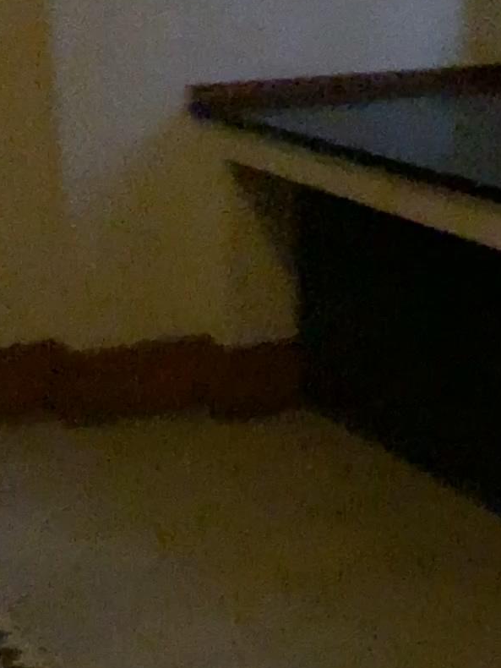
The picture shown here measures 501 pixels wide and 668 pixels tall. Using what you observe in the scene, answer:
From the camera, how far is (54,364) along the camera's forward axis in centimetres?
400

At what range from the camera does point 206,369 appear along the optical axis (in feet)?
13.2

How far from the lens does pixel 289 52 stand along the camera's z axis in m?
3.93

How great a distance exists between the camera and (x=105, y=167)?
3825 millimetres

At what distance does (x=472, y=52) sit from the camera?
13.5ft

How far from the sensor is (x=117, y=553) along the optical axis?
3.18 metres

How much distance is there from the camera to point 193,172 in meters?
3.92
